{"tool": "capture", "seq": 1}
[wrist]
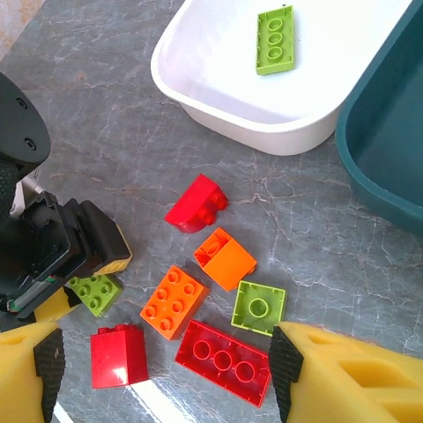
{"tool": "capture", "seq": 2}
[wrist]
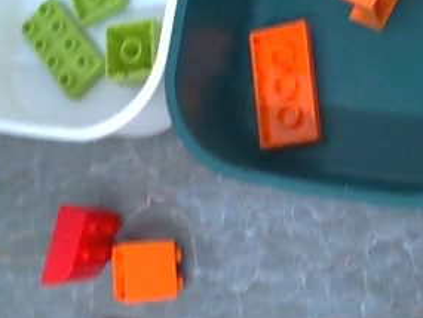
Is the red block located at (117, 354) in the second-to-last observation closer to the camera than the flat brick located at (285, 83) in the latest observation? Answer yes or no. Yes
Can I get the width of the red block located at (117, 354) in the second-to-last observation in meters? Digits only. 0.043
